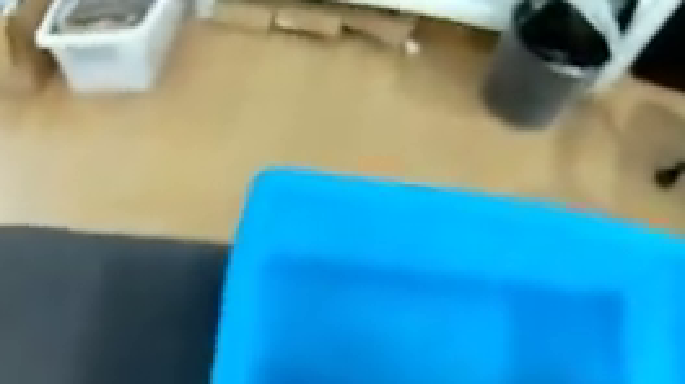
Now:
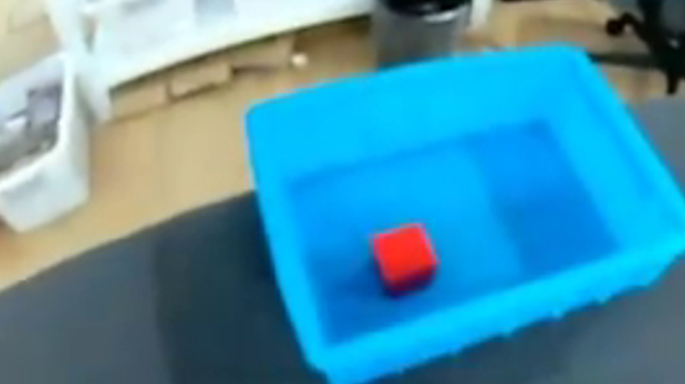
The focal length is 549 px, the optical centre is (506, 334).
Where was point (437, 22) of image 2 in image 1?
[560, 73]
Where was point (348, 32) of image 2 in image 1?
[472, 41]
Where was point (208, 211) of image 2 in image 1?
[179, 248]
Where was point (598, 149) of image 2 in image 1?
[663, 379]
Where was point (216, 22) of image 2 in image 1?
out of view
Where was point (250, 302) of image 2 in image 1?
out of view
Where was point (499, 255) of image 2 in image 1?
out of view
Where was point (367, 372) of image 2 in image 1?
out of view
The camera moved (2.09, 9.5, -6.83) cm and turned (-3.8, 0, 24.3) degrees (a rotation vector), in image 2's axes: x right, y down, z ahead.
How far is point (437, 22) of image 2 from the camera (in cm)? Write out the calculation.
Same point in image 1: (560, 73)
Lens distortion: too large to triangulate
Estimated depth ~ 111.7 cm
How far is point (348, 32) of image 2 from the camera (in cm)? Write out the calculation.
Same point in image 1: (472, 41)
Lens distortion: too large to triangulate
Estimated depth ~ 136.9 cm
